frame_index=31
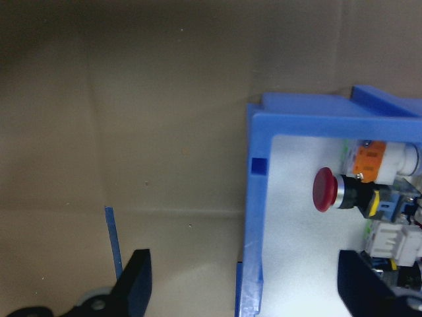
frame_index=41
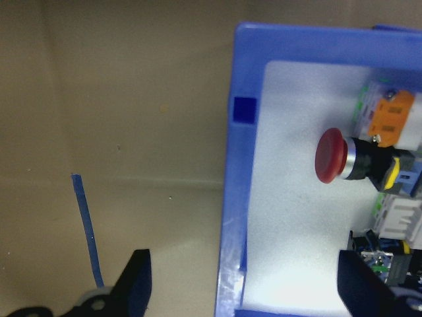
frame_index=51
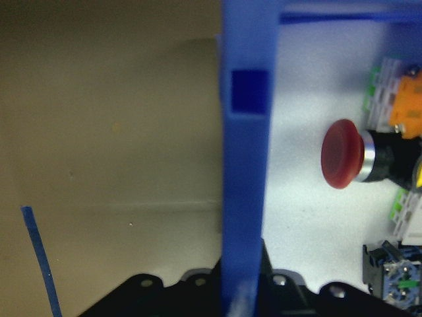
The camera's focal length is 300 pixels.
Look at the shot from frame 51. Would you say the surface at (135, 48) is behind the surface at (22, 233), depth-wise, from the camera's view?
no
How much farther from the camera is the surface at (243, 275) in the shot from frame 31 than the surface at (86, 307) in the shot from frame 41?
99 mm
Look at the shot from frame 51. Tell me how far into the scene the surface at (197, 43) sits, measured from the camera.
229 mm
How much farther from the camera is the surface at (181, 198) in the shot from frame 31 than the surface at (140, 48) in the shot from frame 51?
105 mm
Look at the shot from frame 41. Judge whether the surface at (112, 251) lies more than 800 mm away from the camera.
no
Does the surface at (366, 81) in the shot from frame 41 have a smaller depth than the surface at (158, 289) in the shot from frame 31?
yes
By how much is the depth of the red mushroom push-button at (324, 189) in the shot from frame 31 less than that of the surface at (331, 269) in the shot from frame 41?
39 mm
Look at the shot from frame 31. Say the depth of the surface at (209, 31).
273 mm
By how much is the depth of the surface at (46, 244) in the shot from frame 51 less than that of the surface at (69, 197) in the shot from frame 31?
55 mm
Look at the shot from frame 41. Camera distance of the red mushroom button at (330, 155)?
202 mm
